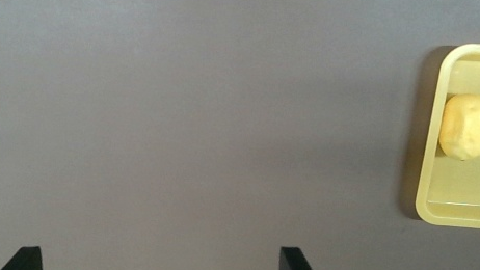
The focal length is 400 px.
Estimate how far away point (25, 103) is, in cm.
61.9
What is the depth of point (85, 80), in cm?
60.4
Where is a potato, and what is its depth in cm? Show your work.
Position in the image: (467, 127)
Edges: (460, 160), (474, 95)
Size in the image = √((474 - 460)² + (160 - 95)²) = 66 px
Physical size ≈ 9.0 cm
Depth = focal length · physical size / size in the image = 400 · 9.0 / 66 = 54.5 cm
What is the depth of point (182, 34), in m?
0.581
